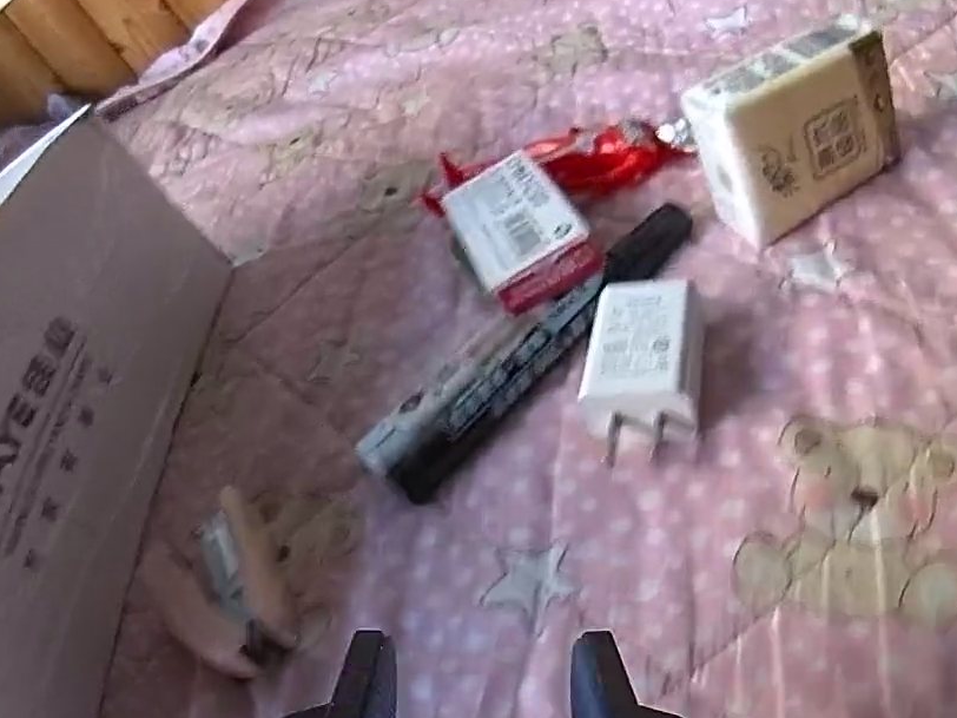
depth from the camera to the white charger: 7.6 in.
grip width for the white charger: 1.2 in.
